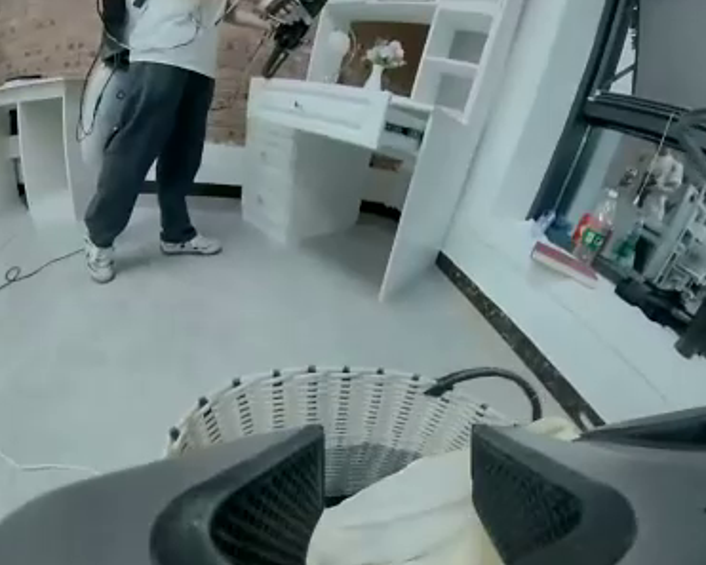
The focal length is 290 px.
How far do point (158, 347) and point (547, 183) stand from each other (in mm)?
1654

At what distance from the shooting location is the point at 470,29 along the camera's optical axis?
1.03 m

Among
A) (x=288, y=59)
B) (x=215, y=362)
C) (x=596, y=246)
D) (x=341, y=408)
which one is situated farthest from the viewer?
(x=288, y=59)

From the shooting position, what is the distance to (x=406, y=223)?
1.03 m

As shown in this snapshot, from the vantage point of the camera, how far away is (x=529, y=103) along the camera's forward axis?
943 millimetres

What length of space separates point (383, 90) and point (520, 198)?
3.036 ft

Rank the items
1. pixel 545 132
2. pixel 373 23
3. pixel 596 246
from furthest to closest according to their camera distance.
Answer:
pixel 373 23, pixel 545 132, pixel 596 246

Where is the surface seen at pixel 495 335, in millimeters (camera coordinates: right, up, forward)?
(589, -225, 1096)

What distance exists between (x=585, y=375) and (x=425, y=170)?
2.907 feet

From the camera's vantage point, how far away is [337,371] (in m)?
0.32

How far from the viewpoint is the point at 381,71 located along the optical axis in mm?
1304

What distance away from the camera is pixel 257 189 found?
56.57 inches

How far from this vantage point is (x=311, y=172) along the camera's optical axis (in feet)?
4.41

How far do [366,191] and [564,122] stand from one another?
1.38m

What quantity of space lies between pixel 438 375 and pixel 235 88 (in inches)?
77.91

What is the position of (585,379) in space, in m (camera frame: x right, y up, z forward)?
(0.739, -0.320, 0.726)

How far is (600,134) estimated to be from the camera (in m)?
1.00

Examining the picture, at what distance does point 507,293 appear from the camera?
3.552ft

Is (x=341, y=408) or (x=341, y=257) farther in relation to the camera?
(x=341, y=257)

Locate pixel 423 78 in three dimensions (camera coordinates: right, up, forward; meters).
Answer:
(0.291, 0.921, 1.114)

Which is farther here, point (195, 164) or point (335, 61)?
point (335, 61)

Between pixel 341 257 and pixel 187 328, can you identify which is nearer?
pixel 187 328

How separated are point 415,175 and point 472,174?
1.857 ft
